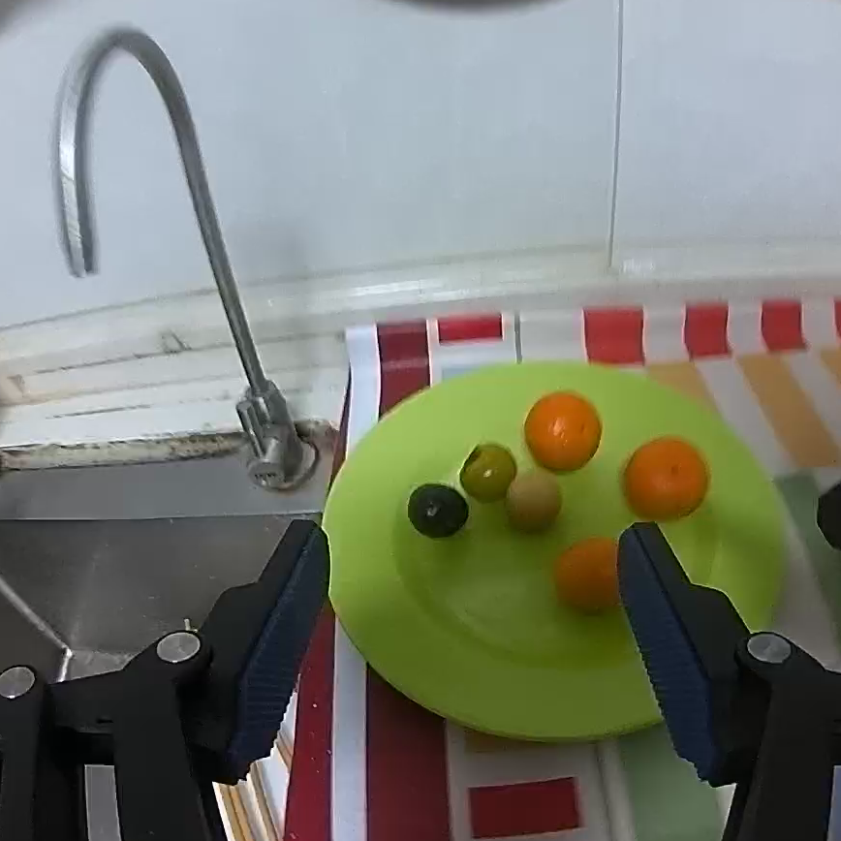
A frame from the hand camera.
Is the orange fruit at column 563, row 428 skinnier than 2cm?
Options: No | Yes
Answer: No
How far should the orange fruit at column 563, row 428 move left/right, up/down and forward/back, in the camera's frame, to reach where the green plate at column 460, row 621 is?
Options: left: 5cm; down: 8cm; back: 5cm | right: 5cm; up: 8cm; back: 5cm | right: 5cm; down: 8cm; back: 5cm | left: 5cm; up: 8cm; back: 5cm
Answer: left: 5cm; down: 8cm; back: 5cm
